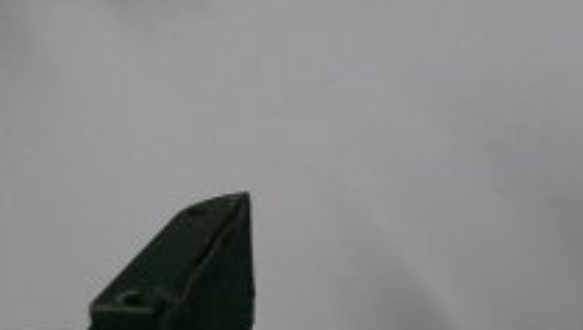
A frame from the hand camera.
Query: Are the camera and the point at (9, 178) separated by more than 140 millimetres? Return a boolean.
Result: true
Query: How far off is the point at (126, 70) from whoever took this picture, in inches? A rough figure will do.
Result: 10 inches
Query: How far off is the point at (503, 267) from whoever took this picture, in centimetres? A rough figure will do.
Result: 16 centimetres
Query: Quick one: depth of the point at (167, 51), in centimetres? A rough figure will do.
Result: 26 centimetres
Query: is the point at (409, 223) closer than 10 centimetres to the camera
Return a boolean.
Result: false
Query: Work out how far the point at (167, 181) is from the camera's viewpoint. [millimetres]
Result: 213 millimetres
